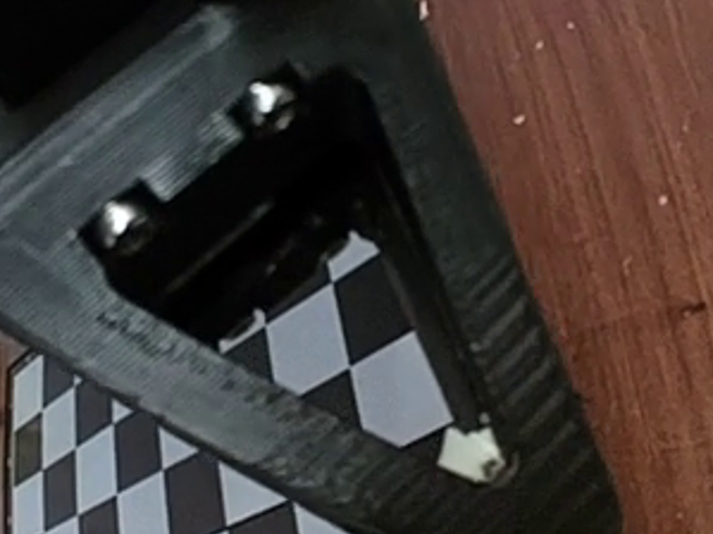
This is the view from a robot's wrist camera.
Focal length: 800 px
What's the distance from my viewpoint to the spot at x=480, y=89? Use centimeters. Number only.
26.9
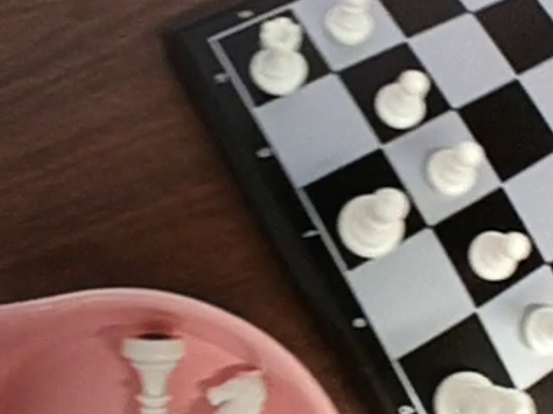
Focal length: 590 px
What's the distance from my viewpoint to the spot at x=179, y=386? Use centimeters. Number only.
17.8
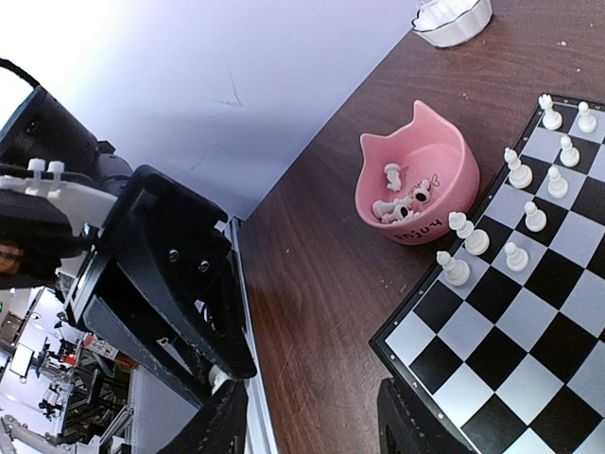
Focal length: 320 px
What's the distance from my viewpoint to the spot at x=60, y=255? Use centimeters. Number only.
10.6
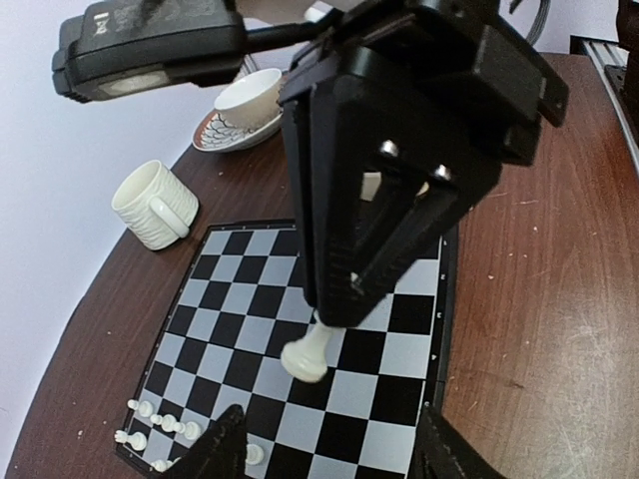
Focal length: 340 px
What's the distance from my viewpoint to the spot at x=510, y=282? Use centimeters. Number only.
23.7
